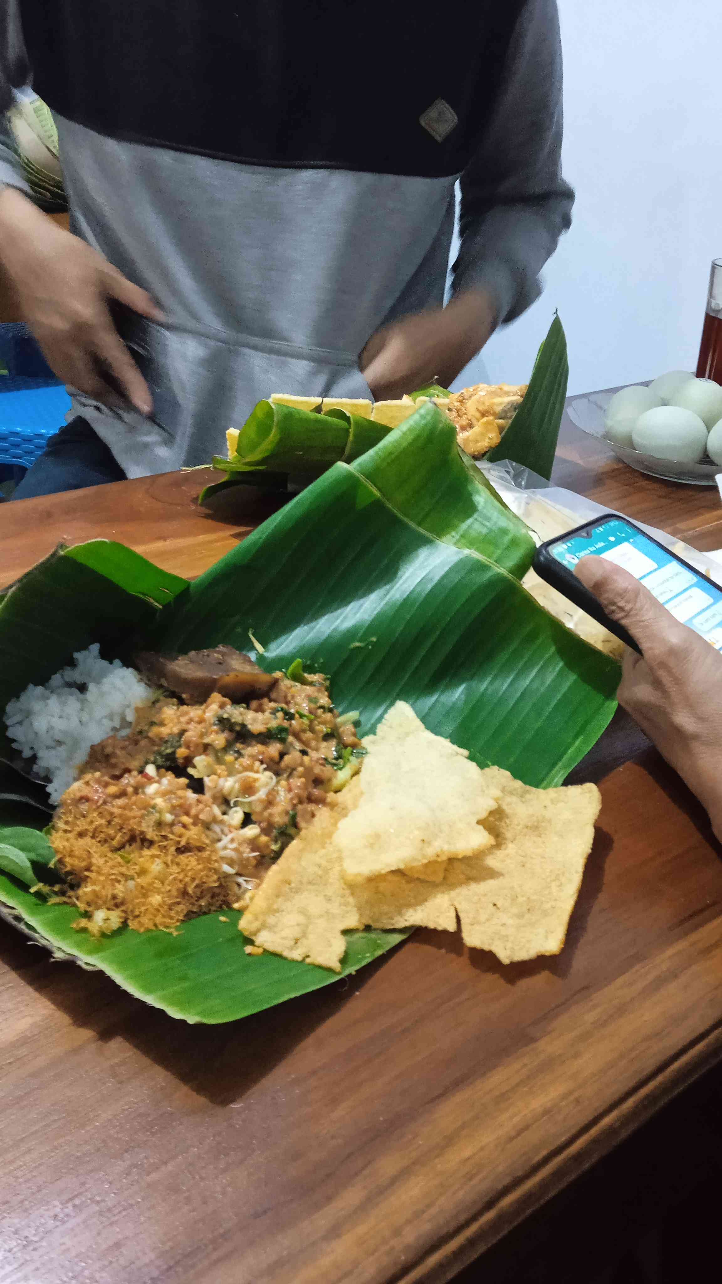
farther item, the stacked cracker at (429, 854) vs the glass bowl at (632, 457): glass bowl
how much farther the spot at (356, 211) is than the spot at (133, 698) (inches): 15.1
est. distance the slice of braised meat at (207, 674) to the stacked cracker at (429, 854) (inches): 4.9
